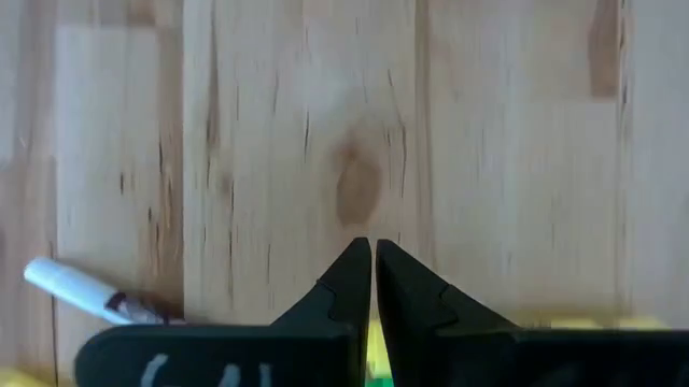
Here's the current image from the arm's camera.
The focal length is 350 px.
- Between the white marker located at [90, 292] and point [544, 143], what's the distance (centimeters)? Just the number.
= 18.2
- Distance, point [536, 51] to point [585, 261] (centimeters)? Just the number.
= 9.1
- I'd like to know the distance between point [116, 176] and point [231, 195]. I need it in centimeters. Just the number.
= 4.2
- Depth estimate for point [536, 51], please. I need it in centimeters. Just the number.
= 14.4
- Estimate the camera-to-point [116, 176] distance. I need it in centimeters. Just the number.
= 12.7
